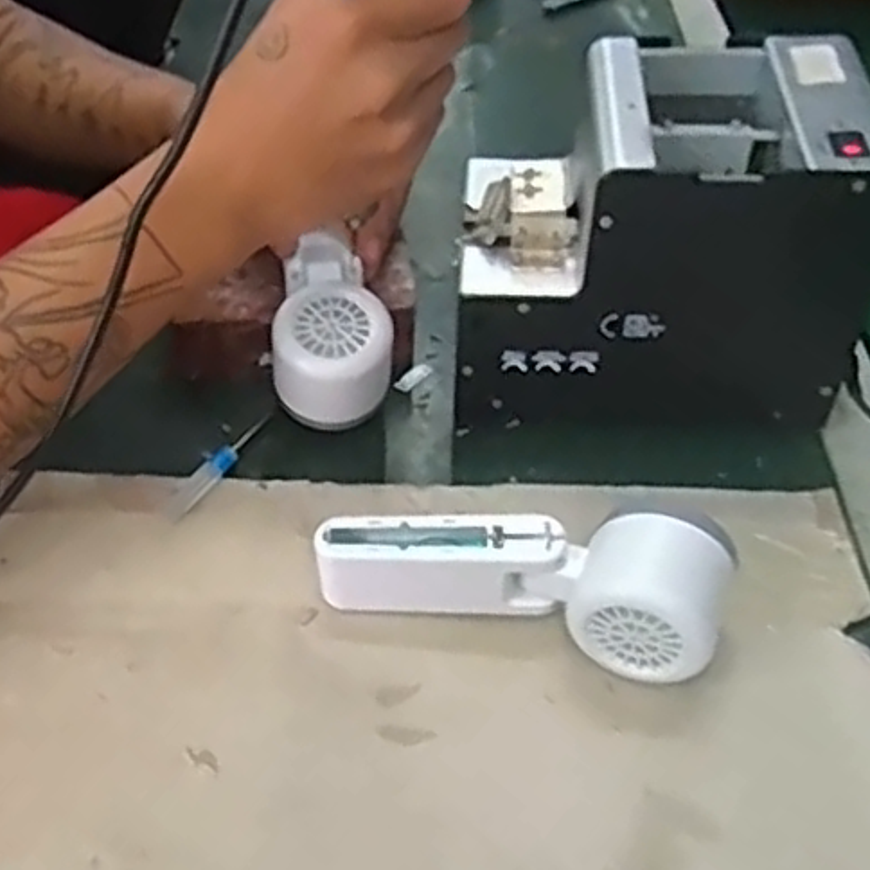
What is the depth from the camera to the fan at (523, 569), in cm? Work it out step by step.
Edge pixels: (317, 526), (721, 611)
Real span parallel to the image plane ≈ 17.4 cm
Apparent span = √((721 - 317)² + (611 - 526)²) = 413 px
Focal length ≈ 1080 px
Depth = focal length · real span / apparent span = 1080 · 17.4 / 413 = 45.5 cm
